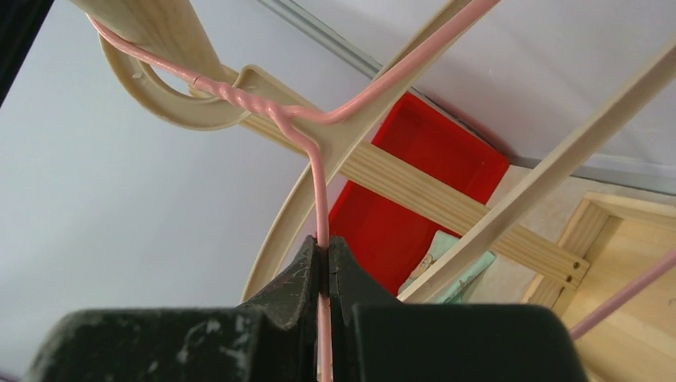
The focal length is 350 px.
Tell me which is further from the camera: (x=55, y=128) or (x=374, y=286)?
(x=55, y=128)

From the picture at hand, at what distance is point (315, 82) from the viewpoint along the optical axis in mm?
735

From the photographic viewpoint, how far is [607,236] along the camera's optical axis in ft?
1.624

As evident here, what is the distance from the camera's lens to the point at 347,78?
74.8 cm

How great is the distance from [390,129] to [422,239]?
0.280 meters

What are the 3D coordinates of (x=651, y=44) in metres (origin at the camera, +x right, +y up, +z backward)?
(0.285, 0.136, -0.310)

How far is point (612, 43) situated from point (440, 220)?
248mm

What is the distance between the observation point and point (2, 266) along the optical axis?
682 mm

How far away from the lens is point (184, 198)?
0.727 m

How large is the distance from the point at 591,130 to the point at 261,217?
688 mm

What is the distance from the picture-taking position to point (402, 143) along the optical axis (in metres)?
0.765

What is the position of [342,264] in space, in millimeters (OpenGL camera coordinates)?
(1, -22, -105)

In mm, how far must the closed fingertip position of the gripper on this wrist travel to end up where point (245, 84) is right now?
87

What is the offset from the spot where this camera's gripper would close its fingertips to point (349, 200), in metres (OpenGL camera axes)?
(0.028, 0.004, -0.598)

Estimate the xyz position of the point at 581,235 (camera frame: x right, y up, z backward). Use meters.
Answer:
(0.358, -0.063, -0.502)

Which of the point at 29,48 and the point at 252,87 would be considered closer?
the point at 252,87

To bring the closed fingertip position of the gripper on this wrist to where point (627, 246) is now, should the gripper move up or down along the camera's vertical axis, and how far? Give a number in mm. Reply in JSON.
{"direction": "down", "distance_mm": 52}

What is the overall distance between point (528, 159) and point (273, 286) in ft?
2.572

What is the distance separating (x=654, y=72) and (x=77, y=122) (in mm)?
824

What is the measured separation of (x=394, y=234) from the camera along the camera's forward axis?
0.810 meters

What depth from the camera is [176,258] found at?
0.748m

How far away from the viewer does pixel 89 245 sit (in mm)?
707

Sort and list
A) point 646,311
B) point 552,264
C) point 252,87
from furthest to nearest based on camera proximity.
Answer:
point 552,264
point 646,311
point 252,87

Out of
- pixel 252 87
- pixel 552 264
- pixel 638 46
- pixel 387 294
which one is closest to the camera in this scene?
pixel 387 294

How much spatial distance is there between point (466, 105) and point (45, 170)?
839 millimetres

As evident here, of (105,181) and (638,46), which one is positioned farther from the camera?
(105,181)

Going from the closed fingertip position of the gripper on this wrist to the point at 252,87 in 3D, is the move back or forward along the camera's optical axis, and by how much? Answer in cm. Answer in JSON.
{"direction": "forward", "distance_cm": 2.1}
